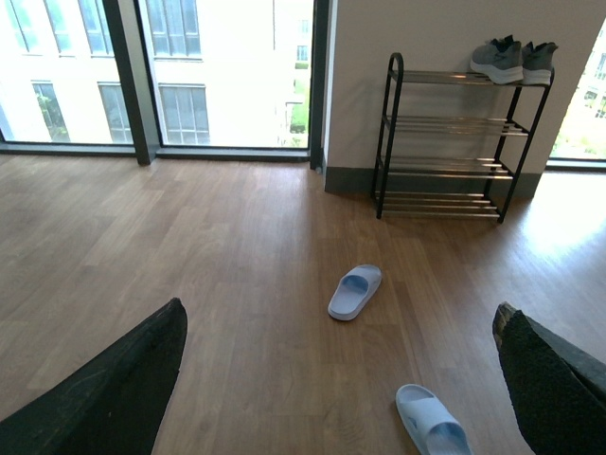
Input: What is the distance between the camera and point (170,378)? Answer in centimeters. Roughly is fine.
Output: 9 cm
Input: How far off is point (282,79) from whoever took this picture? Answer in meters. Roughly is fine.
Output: 1.87 m
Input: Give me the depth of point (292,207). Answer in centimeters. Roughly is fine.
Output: 138 cm
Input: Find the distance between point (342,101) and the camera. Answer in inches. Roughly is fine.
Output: 52 in
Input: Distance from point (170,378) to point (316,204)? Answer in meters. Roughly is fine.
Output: 1.32 m
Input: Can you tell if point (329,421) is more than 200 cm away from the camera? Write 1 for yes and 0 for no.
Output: 0
